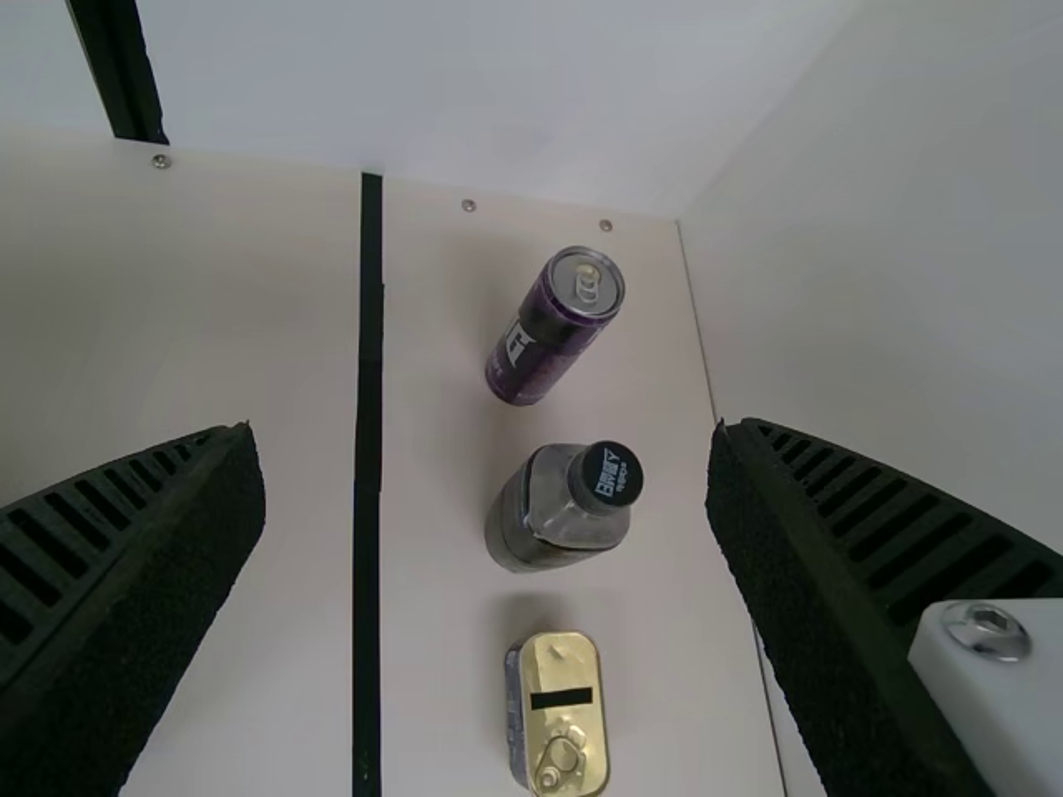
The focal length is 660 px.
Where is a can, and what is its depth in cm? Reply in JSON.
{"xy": [552, 327], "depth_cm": 43.2}
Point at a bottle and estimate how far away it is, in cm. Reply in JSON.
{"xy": [555, 513], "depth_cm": 38.1}
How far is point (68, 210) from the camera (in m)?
0.49
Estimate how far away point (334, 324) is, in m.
0.52
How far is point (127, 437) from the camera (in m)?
0.44
